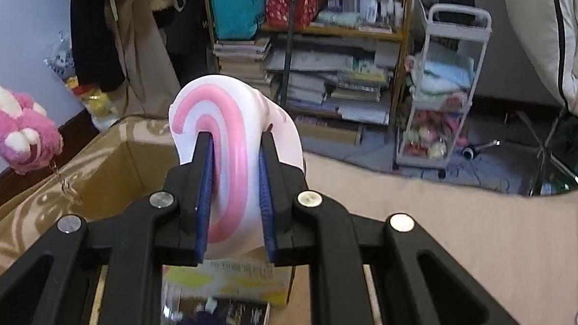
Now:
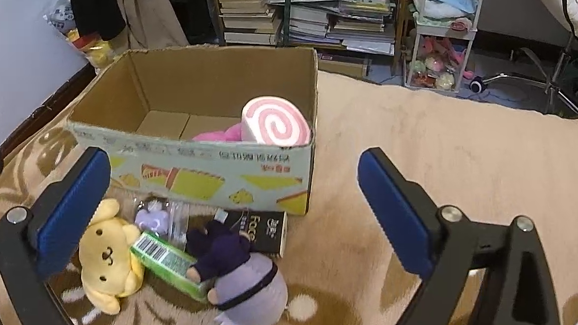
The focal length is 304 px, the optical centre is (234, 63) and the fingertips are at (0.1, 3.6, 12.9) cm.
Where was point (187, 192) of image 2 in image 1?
[180, 280]
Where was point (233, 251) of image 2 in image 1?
out of view
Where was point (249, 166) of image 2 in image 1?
[236, 273]
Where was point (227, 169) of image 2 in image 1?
[216, 272]
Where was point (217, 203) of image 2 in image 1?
[207, 292]
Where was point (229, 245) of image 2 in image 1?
out of view
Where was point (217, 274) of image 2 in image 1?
out of view
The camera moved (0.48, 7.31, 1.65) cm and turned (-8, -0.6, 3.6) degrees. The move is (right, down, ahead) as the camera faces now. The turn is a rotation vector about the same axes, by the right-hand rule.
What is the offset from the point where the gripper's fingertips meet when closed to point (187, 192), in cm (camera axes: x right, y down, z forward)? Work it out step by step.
Match in image 1: (180, 280)
Lens distortion: too large to triangulate
Estimated depth ~ 29.0 cm
Right of the camera ~ -4.8 cm
Down from the camera ~ 13.3 cm
From the fingertips = (right, down, depth) - fingertips = (-4.8, 13.3, 29.0) - (0.1, 3.6, 12.9) = (-4.9, 9.7, 16.1) cm
If I closed now, would that point be between the fingertips? no
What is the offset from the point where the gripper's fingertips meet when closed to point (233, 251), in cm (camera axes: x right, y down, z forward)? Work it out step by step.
Match in image 1: out of view, so can't triangulate
Estimated depth ~ 20.5 cm
Right of the camera ~ -0.1 cm
Down from the camera ~ 14.7 cm
From the fingertips = (right, down, depth) - fingertips = (-0.1, 14.7, 20.5) - (0.1, 3.6, 12.9) = (-0.2, 11.1, 7.6) cm
If I closed now, would that point be between the fingertips? no
